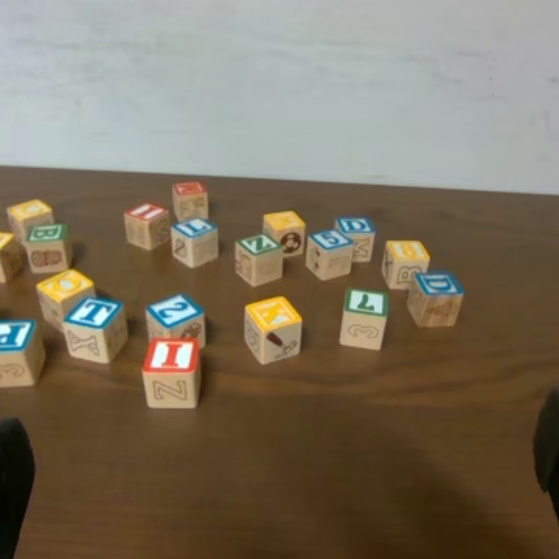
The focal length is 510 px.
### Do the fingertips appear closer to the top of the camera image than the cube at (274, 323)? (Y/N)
N

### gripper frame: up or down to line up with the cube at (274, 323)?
down

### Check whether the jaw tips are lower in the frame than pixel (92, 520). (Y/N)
N

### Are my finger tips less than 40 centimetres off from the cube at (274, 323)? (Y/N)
Y

